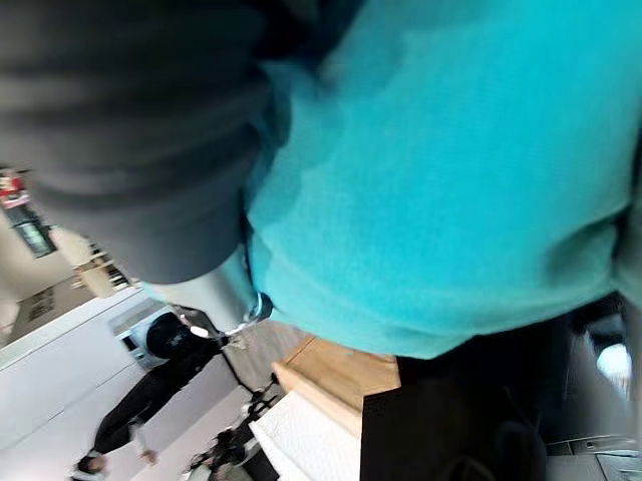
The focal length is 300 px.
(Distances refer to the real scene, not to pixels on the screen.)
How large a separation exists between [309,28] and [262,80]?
0.059 ft

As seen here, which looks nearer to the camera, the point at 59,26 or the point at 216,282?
the point at 59,26

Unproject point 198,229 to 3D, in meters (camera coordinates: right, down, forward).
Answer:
(-0.041, -0.008, 0.109)

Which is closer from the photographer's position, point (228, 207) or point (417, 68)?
point (417, 68)

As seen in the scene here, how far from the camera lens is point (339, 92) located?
0.083 metres

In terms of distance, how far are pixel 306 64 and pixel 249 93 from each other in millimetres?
18

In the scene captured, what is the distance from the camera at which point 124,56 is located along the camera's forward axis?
2.44 inches

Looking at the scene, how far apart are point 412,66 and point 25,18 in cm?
8.6

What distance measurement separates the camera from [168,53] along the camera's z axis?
0.065 metres

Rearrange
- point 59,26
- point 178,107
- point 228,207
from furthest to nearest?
point 228,207 → point 178,107 → point 59,26

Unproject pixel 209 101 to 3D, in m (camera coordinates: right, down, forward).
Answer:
(-0.026, -0.038, 0.077)

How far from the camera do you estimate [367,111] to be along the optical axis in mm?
87

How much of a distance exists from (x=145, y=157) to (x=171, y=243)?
37mm

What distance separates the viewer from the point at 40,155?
7.4 centimetres

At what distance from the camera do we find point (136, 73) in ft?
0.215

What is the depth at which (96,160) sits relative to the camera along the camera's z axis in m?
0.076

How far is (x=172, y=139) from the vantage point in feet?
0.258

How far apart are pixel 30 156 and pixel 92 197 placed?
0.016 meters

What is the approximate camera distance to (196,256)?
12.0 centimetres

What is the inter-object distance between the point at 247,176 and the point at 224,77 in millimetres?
35

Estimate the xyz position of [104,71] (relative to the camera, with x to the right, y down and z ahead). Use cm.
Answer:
(-4.3, -3.8, 6.2)

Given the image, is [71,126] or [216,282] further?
[216,282]

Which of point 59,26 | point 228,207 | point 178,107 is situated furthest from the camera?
point 228,207
